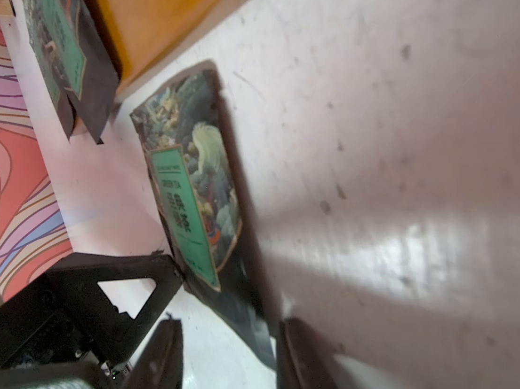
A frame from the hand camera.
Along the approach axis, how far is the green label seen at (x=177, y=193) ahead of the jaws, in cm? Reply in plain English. In the gripper's forward direction, the gap from the tips to the green label seen at (x=177, y=193) measures 4.4 centimeters.
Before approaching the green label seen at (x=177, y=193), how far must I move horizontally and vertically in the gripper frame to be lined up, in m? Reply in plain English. The sideways and vertical offset from the gripper's axis to the green label seen at (x=177, y=193) is 0.024 meters left and 0.020 meters up.
